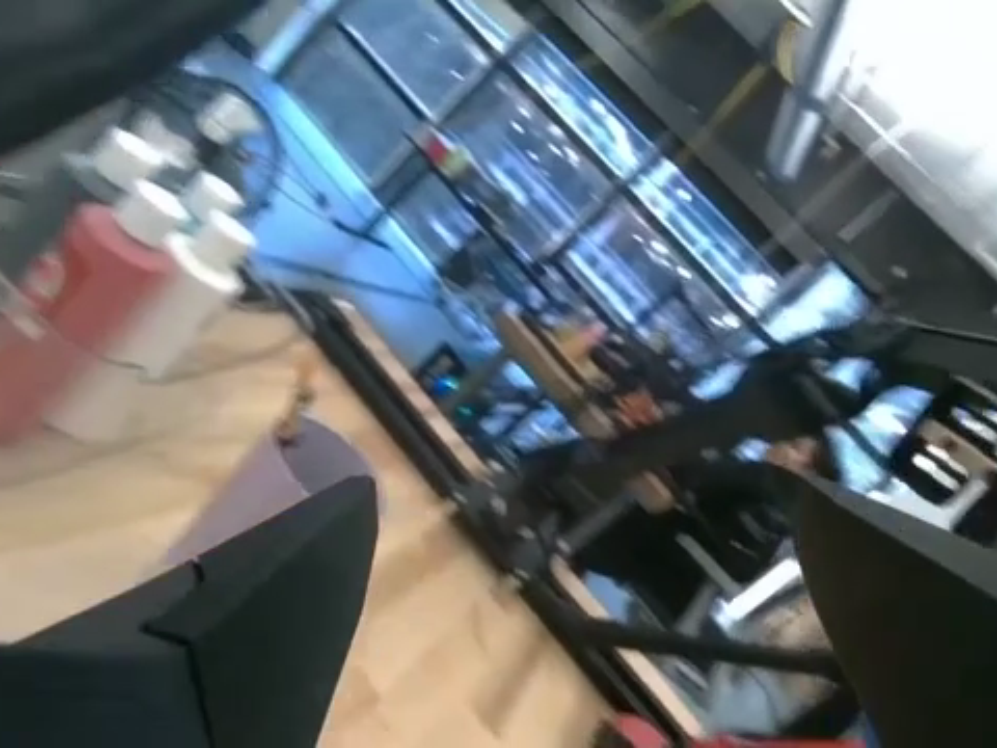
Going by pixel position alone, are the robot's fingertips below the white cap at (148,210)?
Yes.
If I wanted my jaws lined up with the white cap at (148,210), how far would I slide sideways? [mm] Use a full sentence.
Lining my fingers up with the white cap at (148,210) takes a sideways move of 205 mm to the left.
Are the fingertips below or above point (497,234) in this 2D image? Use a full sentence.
In the 2D image, the fingertips are below point (497,234).
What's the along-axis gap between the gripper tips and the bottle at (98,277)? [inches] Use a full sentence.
Depth-wise, along the approach, the bottle at (98,277) lies in front of the fingers by 9.0 in.
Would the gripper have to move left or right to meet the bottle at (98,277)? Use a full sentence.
For alignment with the bottle at (98,277), the direction of travel is left.
